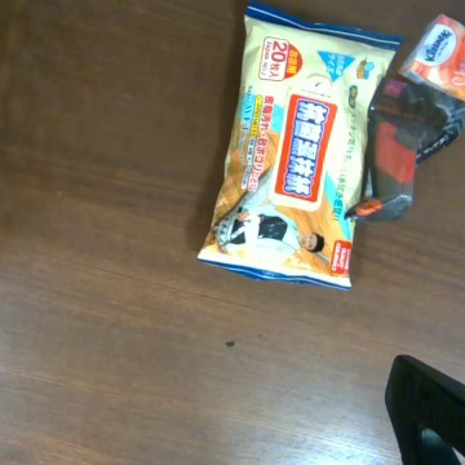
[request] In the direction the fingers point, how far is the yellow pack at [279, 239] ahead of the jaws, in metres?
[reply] It's 0.242m.
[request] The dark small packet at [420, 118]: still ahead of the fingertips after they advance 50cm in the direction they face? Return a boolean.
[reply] false
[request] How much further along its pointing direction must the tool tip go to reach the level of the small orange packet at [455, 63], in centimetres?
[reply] 31.5cm.
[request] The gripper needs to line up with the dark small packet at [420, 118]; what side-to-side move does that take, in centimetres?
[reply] My estimate is 20.4cm right.
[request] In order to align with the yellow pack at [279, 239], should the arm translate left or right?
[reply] Right, that's it.
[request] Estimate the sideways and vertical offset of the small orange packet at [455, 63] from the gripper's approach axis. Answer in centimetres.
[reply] Move the gripper 23.3cm right and 4.6cm up.
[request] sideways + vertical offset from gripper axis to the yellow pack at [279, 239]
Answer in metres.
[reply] Go 0.079m right and 0.086m down.
